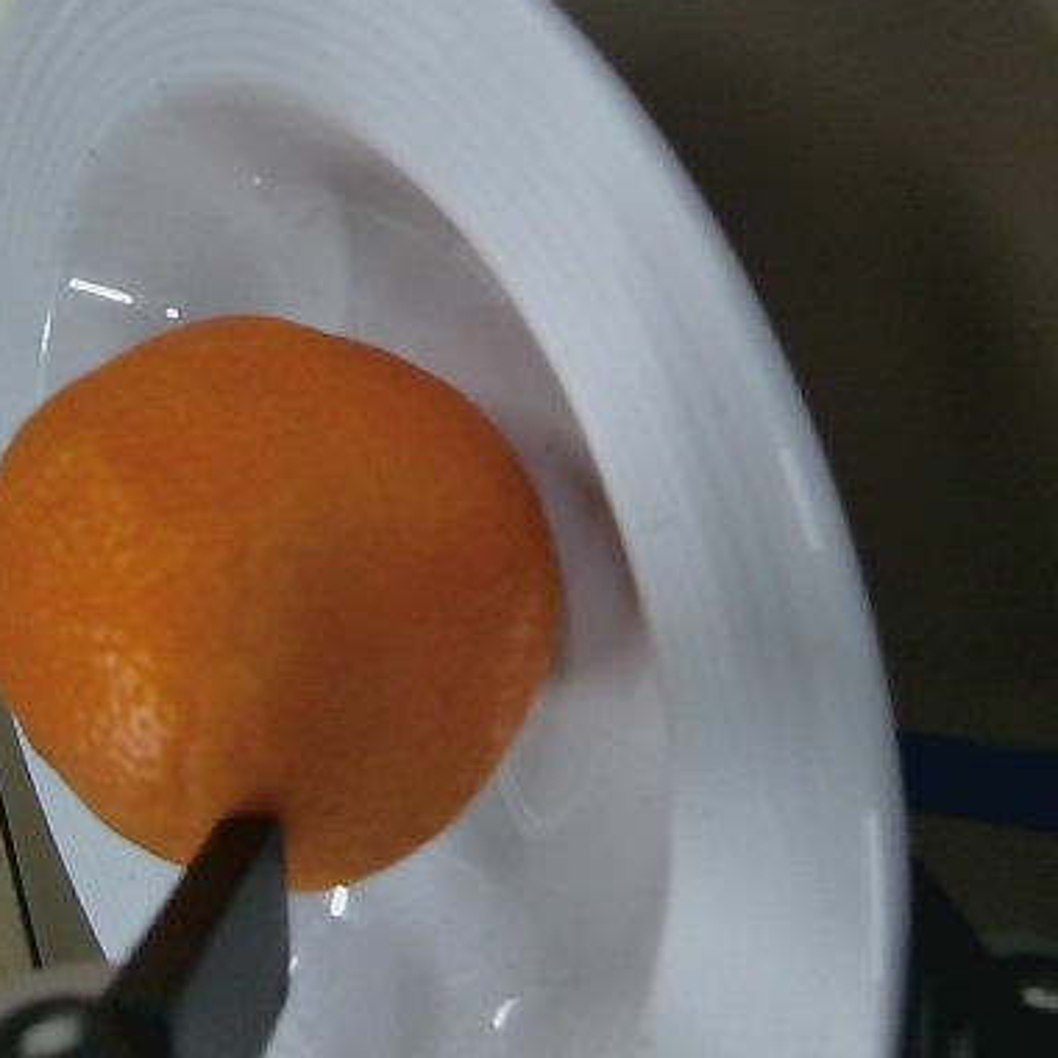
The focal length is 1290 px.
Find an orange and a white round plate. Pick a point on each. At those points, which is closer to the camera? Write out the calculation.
Orange: at (263, 569), depth ~ 14.2 cm
White round plate: at (277, 96), depth ~ 16.9 cm
Depths: 14.2 < 16.9
Closer: orange
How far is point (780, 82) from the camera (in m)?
0.143
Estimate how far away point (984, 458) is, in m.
0.133
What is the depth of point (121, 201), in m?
0.212
